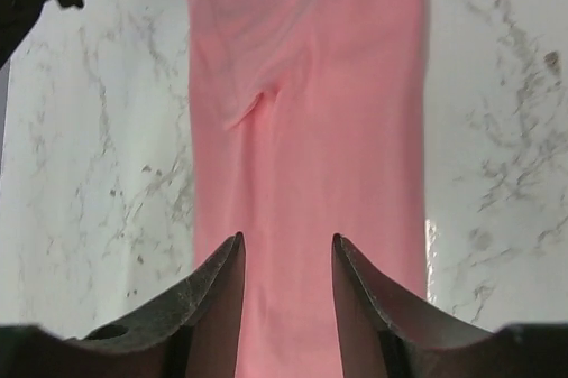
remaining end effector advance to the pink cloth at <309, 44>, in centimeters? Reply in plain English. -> Along the tool axis, the pink cloth at <309, 44> sits beyond the tool tip by 21.9 cm.
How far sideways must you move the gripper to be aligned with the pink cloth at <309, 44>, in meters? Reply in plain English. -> The horizontal offset in the image from the tool tip to the pink cloth at <309, 44> is 0.016 m to the right.
